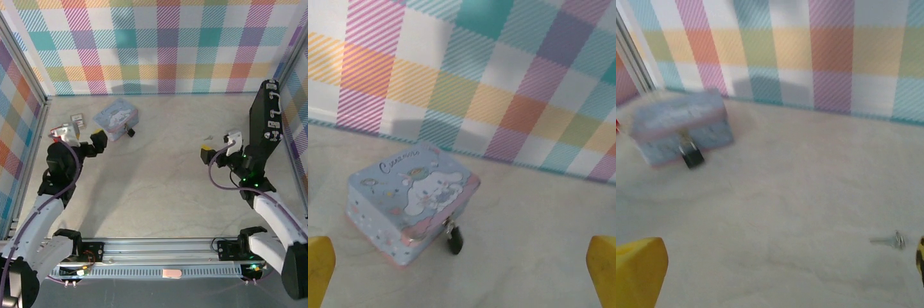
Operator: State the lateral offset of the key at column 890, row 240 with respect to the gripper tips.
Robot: right 123 mm
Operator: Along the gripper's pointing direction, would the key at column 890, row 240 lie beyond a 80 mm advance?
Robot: yes
